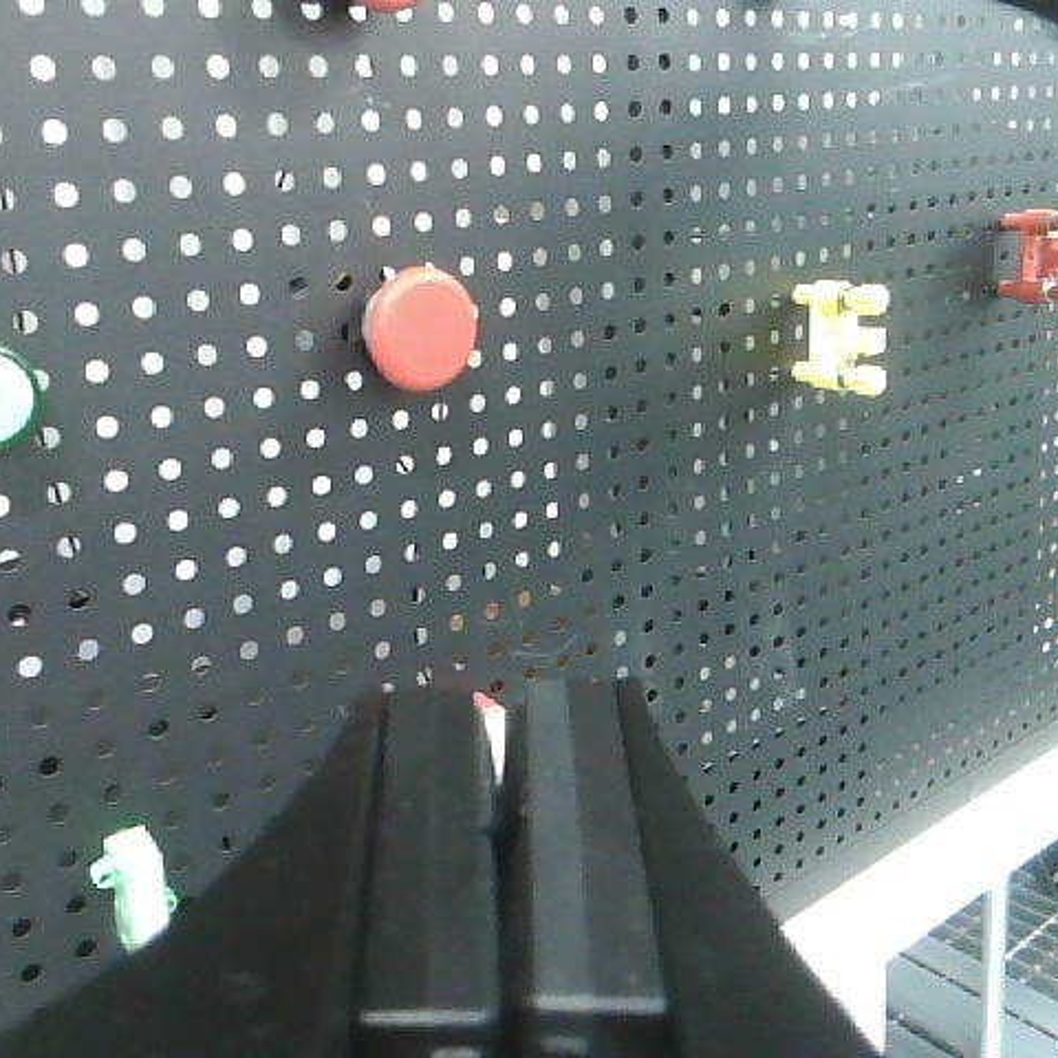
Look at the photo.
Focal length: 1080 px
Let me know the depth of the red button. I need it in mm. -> 330mm
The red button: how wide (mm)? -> 38mm
